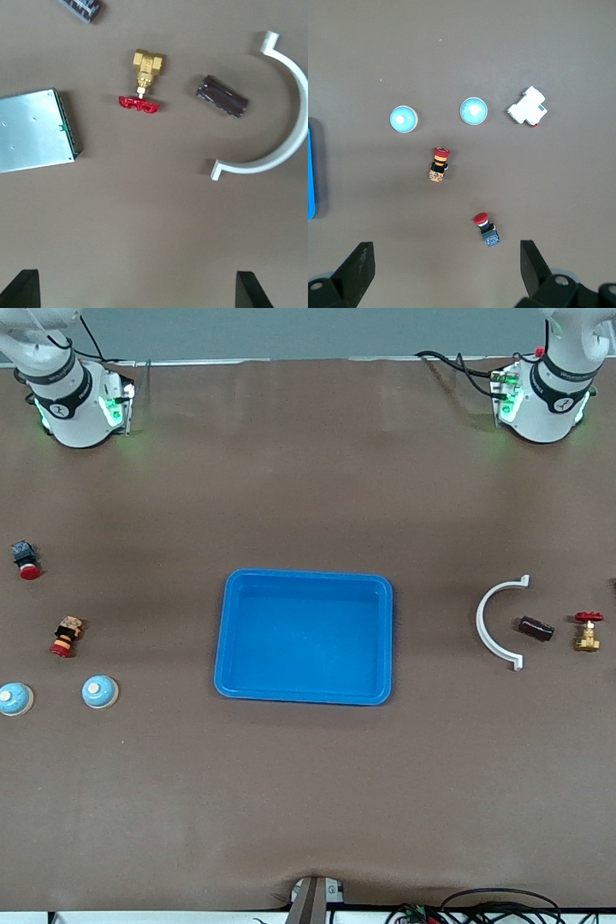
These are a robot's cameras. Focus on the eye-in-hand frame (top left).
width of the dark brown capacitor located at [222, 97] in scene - 1.1 in.
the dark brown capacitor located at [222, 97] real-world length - 2.5 in.
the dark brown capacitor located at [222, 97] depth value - 16.4 in.
